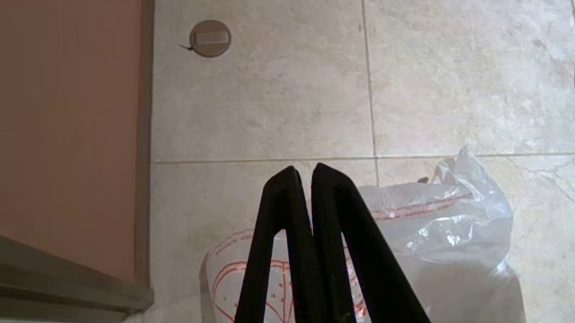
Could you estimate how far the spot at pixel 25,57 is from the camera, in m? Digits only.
0.338
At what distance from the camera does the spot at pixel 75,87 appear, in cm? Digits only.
42.6
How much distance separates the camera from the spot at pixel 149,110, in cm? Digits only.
69.9
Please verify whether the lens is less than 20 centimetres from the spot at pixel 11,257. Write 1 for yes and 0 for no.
0
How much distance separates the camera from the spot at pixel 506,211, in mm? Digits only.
610
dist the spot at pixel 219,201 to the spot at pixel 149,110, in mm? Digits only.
152
